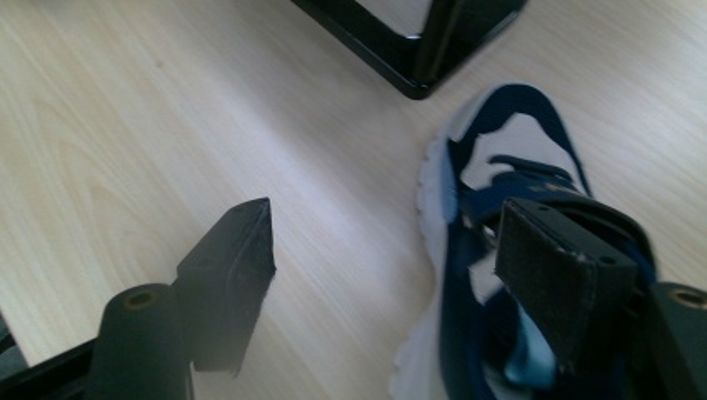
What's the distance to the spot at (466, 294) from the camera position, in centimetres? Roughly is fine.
16 centimetres

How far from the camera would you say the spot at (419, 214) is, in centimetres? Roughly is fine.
22 centimetres

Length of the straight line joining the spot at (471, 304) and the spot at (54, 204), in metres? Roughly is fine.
0.25 metres

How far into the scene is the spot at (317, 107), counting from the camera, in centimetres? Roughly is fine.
25 centimetres

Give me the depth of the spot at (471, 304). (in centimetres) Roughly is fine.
16 centimetres

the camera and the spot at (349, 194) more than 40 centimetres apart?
no

